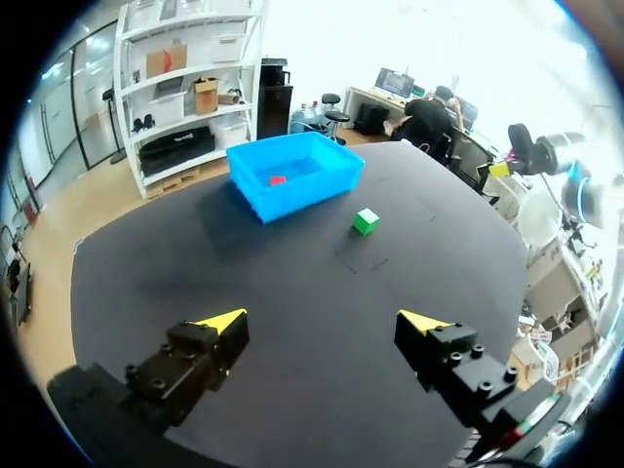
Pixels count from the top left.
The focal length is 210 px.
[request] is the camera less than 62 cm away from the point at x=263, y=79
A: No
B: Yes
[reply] A
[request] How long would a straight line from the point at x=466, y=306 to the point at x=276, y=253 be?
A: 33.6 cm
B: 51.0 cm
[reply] A
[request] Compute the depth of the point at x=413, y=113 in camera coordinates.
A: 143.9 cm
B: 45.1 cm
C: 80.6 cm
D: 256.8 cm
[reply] A
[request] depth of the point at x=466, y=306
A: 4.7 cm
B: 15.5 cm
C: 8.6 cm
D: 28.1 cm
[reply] D
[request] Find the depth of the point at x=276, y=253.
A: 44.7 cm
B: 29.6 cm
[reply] B
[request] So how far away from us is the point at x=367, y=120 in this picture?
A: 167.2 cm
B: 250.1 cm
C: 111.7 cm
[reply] B
